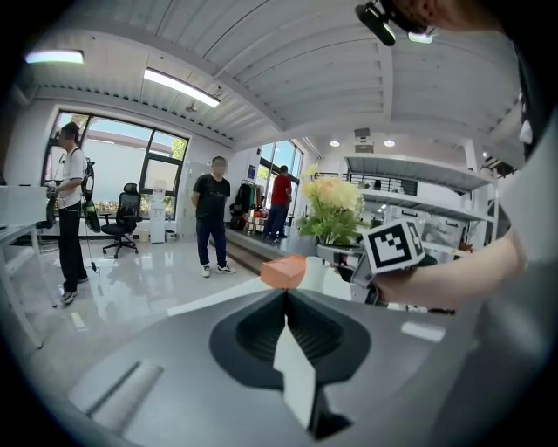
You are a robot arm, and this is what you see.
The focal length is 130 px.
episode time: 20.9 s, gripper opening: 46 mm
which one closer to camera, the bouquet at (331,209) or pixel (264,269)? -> The closer one is the bouquet at (331,209).
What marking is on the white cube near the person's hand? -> It has a black and white square marker pattern on it.
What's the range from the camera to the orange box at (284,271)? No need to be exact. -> Estimated at 48cm.
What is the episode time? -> The episode time is 20.9 s.
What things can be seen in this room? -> There are flowers, an orange block-like object, a black office chair, several people, windows and ceiling lights.
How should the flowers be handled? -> Hold them gently low down by the stems so the petals and leaves aren't crushed.
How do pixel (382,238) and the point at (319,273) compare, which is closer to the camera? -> Pixel (382,238), it seems.
